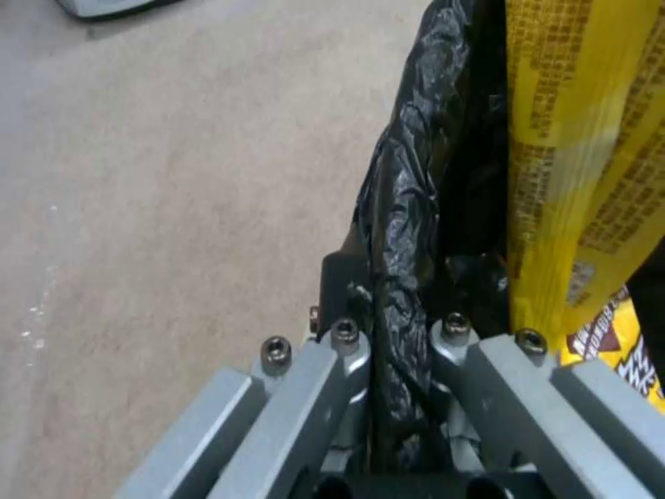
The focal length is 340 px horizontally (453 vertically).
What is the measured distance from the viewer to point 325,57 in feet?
2.388

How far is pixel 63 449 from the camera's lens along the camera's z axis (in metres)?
0.430

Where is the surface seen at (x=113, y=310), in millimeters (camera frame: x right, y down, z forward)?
(-333, 67, 513)

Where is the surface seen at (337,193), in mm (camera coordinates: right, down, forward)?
(9, -72, 554)

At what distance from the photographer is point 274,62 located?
744 millimetres

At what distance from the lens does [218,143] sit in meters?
0.648

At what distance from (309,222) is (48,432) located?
16.21 inches

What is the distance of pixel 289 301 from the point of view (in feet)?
1.573

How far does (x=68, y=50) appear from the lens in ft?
2.959

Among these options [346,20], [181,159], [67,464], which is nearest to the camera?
[67,464]

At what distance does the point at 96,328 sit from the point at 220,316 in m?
0.197

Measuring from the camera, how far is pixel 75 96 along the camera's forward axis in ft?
2.599

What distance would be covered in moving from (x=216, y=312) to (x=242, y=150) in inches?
9.95

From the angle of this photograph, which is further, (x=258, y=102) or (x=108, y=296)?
(x=258, y=102)

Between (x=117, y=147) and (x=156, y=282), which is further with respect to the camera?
(x=117, y=147)

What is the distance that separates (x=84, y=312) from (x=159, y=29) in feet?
2.071

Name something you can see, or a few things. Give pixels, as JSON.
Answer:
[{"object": "yellow wrapper", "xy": [575, 173]}]

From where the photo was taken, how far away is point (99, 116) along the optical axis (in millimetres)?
744
